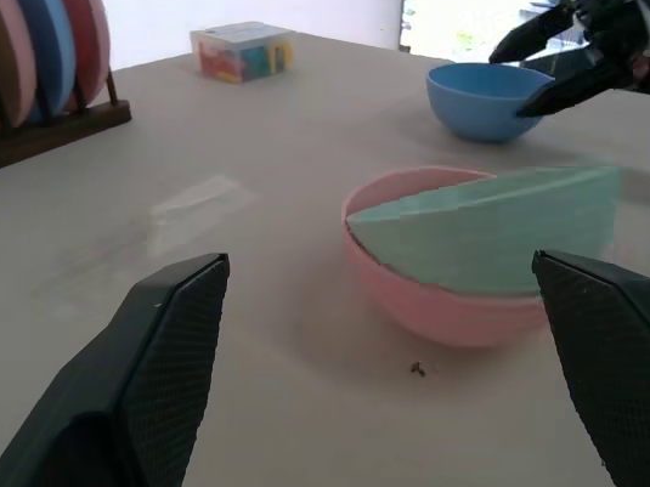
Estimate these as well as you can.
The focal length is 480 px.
(1) What's the difference between how far point [239, 81] is and how far point [509, 222] is from the camera?
Solution: 17.8 inches
(2) hey which is further back, the pink bowl located at [433, 298] or point [39, 106]
Solution: point [39, 106]
(3) Tell me if point [204, 375] is nearer to the camera than 1.7 inches.
Solution: no
